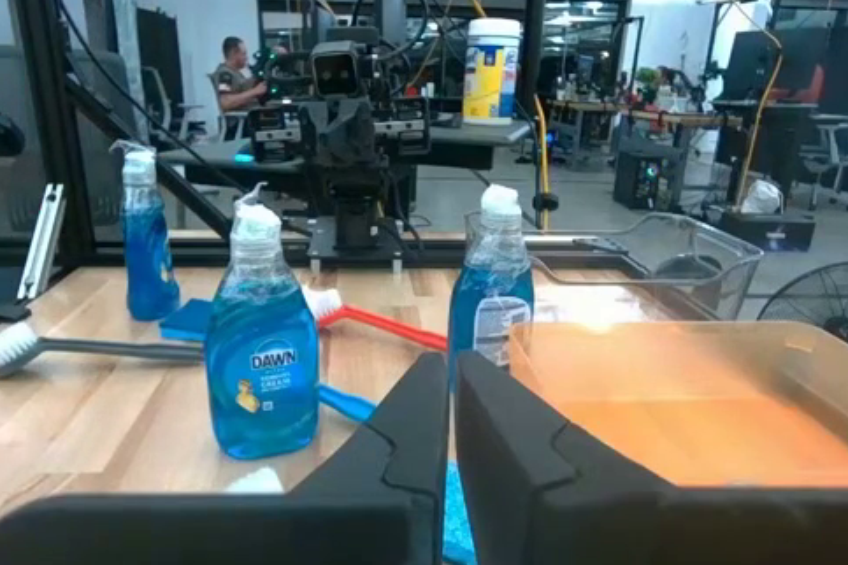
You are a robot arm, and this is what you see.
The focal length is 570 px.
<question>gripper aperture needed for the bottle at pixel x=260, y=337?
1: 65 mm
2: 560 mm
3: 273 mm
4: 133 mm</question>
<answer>1</answer>
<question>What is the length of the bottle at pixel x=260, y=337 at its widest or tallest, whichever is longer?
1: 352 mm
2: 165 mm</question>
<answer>2</answer>
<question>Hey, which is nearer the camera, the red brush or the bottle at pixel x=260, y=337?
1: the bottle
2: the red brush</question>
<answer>1</answer>
